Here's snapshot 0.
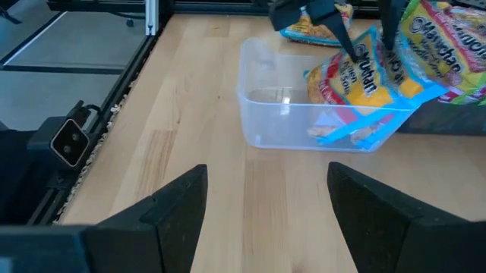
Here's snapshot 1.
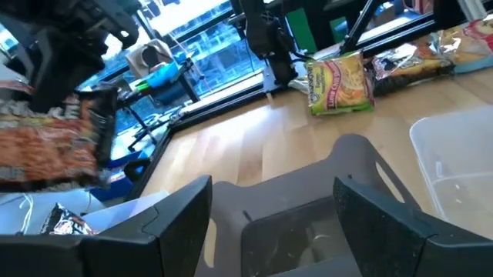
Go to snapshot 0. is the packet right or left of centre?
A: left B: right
B
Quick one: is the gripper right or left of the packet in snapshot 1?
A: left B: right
A
